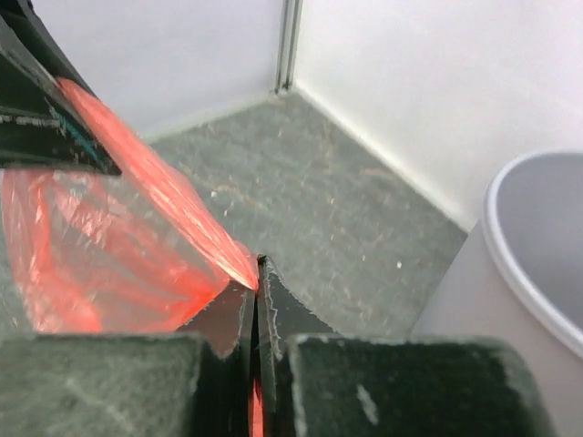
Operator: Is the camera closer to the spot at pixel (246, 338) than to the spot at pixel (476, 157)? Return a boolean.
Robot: true
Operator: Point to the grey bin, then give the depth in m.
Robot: (515, 273), 0.29 m
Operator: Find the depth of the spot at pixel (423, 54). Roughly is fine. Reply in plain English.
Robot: About 0.65 m.
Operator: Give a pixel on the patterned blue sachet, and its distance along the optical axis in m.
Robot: There isn't a patterned blue sachet in this view.
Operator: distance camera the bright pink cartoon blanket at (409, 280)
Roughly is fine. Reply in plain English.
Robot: This photo doesn't show any bright pink cartoon blanket.
